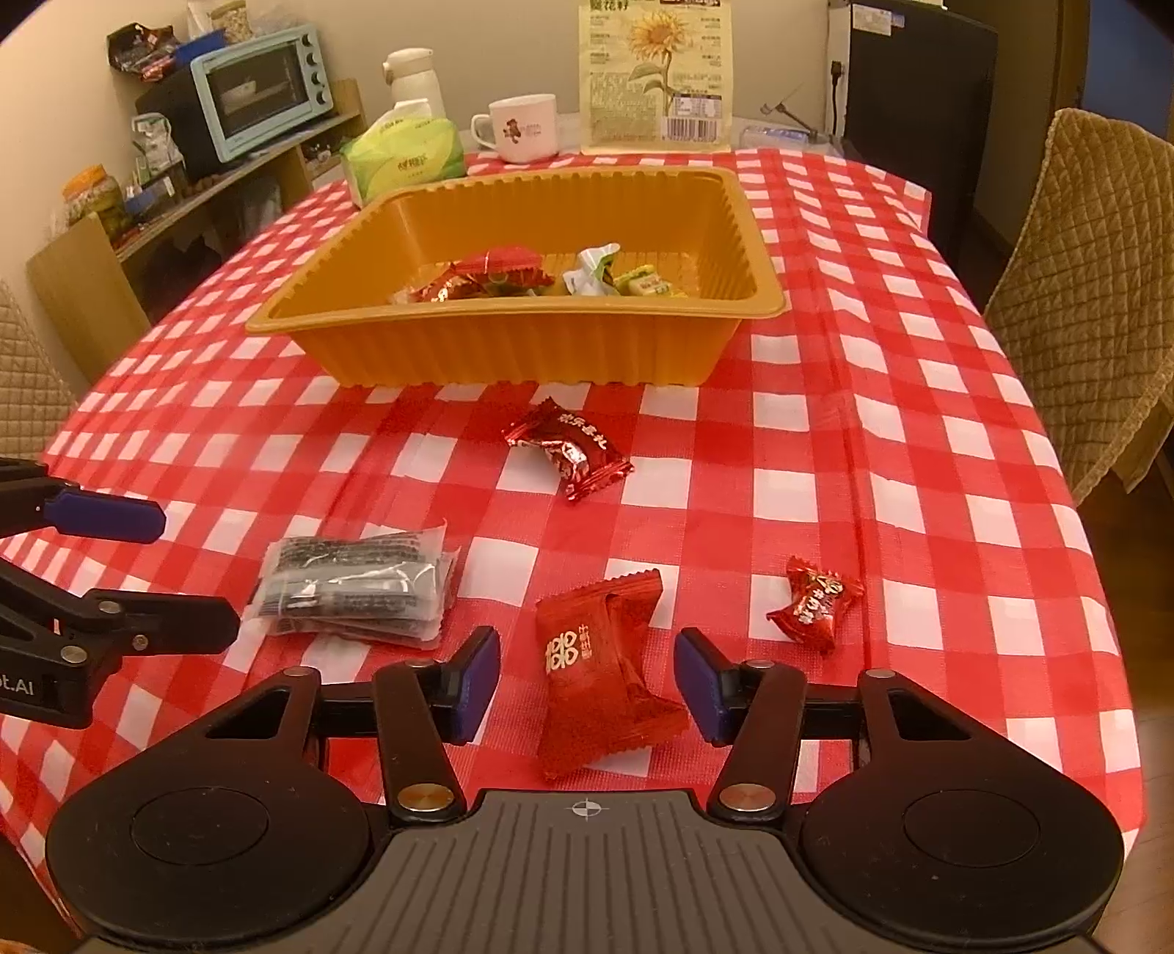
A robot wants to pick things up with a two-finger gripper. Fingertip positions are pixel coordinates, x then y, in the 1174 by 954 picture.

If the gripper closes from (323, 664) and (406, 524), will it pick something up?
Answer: Yes

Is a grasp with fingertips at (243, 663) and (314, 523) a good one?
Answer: Yes

